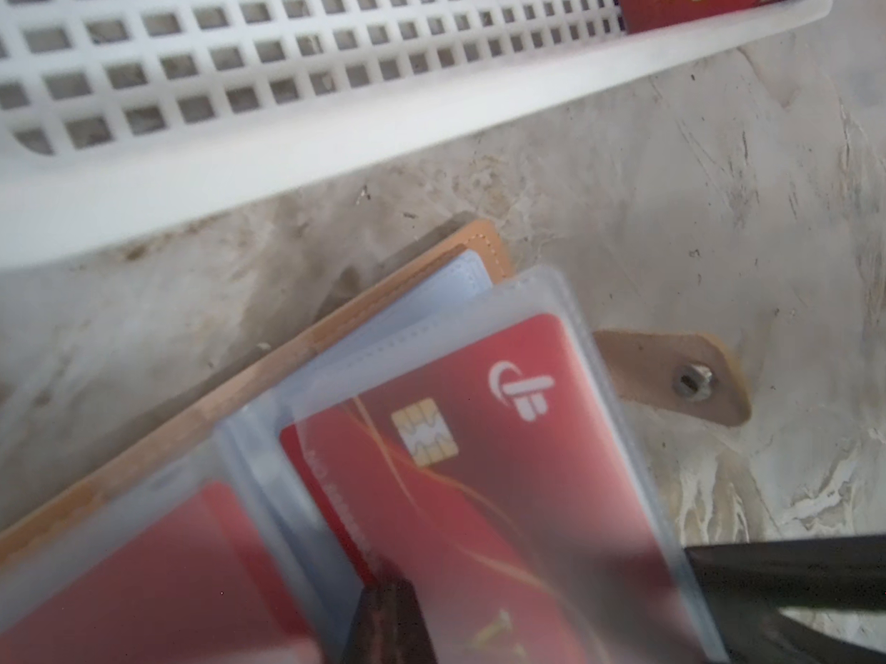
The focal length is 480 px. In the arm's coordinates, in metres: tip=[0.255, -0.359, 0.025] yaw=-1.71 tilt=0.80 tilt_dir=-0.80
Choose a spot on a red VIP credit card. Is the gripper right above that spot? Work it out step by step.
Red VIP credit card: pixel (487, 500)
Going straight down, the gripper lands at: (361, 590)
Error right in the image: about 0.005 m
Error up in the image: about 0.022 m
Image right, in the arm's axes = (cos(yaw), sin(yaw)) = (cos(-1.71), sin(-1.71)) = (-0.139, -0.990)
Image up, in the arm's axes = (-sin(yaw), cos(yaw)) = (0.990, -0.139)
Move = error right * image right + error up * image up = 0.005 * (-0.139, -0.990) + 0.022 * (0.990, -0.139) = (0.021, -0.008) m
New position = tip + move = (0.255, -0.359) + (0.021, -0.008) = (0.276, -0.367) m
Length of the move = sqrt(0.021^2 + (-0.008)^2) = 0.022 m
Lined up (within 0.02 m)? 0.022 >= 0.02, so no
